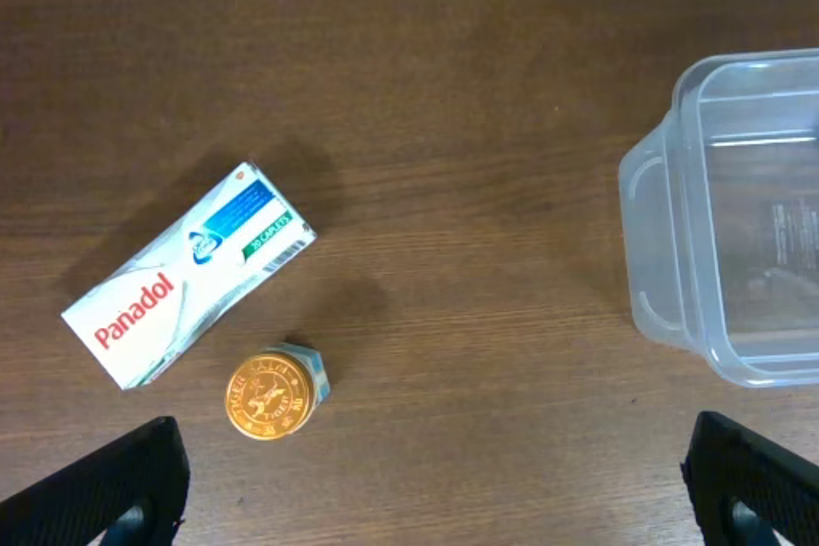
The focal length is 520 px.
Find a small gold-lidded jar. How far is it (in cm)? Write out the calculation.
Position in the image: (277, 388)
Edges: (262, 353), (292, 433)
Size in the image = √((292 − 262)² + (433 − 353)²) = 85 px
Real size ≈ 3.8 cm
Depth = focal length × real size ÷ size in the image = 520 × 3.8 ÷ 85 = 23.2 cm
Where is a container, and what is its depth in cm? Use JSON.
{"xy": [789, 247], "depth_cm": 30.4}
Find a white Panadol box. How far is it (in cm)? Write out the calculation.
Position in the image: (146, 313)
Edges: (96, 355), (284, 199)
Size in the image = √((284 − 96)² + (355 − 199)²) = 244 px
Real size ≈ 12.0 cm
Depth = focal length × real size ÷ size in the image = 520 × 12.0 ÷ 244 = 25.6 cm
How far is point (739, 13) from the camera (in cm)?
31.7
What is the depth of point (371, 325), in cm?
29.0
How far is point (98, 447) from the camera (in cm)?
27.8
